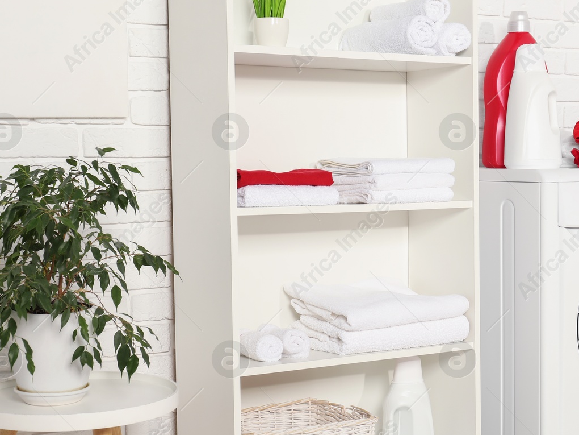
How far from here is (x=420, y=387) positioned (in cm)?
206

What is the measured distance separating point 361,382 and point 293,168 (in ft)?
2.00

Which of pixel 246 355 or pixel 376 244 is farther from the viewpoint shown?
pixel 376 244

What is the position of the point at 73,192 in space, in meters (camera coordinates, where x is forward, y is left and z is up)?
(1.54, 0.39, 0.04)

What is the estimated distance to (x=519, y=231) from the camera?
6.63ft

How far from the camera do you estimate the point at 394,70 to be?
2.24 m

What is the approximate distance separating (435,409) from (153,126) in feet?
3.32

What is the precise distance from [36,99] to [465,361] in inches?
46.3

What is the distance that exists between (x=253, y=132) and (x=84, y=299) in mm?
635

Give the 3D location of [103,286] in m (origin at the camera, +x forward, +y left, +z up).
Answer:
(1.50, 0.33, -0.12)

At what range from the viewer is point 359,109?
2211 mm

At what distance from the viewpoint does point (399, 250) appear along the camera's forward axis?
2.27 meters

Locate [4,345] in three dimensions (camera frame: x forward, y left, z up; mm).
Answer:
(1479, 494, -223)

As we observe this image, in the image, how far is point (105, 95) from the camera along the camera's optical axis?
6.41ft

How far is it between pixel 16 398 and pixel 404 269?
1078 millimetres

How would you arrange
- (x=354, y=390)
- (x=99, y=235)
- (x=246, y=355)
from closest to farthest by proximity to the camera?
1. (x=99, y=235)
2. (x=246, y=355)
3. (x=354, y=390)

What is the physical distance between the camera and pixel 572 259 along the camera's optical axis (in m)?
1.96

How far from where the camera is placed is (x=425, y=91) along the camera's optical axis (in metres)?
2.18

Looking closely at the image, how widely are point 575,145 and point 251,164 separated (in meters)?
0.92

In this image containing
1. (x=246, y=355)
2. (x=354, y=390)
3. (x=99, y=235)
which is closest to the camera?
(x=99, y=235)

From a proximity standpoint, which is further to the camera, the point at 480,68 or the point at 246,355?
the point at 480,68

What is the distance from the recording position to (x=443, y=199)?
198 centimetres

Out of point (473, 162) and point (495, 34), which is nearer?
point (473, 162)
